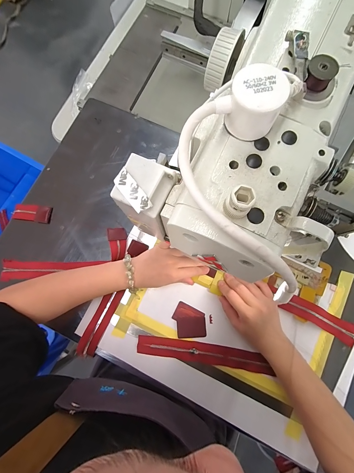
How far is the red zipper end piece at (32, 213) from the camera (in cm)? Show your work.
Edges: (14, 210), (51, 216)
True span ≈ 7.6 cm
Span in pixels = √((51 − 14)² + (216 − 210)²) = 37 px
Focal length ≈ 220 px
Distance = focal length × true span ÷ span in pixels = 220 × 7.6 ÷ 37 = 45.2 cm
